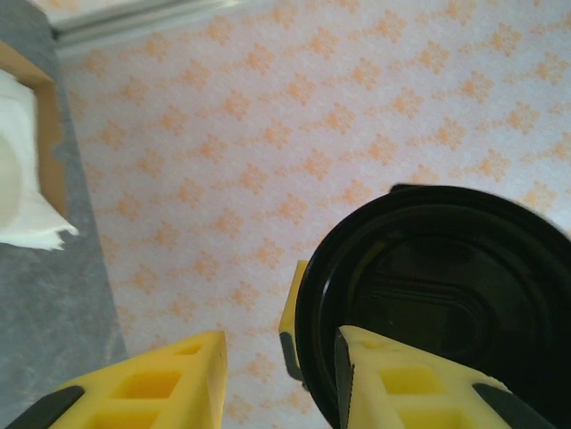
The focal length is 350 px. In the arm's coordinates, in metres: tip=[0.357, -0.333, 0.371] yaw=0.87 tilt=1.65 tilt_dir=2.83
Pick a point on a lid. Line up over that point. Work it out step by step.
Lid: pixel (436, 296)
Spot straight below the gripper: (285, 345)
Offset right in the image: about 0.005 m
Offset up in the image: about 0.024 m
Image right, in the arm's axes = (cos(yaw), sin(yaw)) = (cos(0.87), sin(0.87)) = (0.645, 0.764)
Image up, in the arm's axes = (-sin(yaw), cos(yaw)) = (-0.764, 0.645)
Move = offset right * image right + offset up * image up = 0.005 * (0.645, 0.764) + 0.024 * (-0.764, 0.645) = (-0.015, 0.019) m
New position = tip + move = (0.357, -0.333) + (-0.015, 0.019) = (0.342, -0.314) m
Distance to move = sqrt((-0.015)^2 + 0.019^2) = 0.024 m
Already lined up (within 0.02 m)? 0.024 >= 0.02, so no
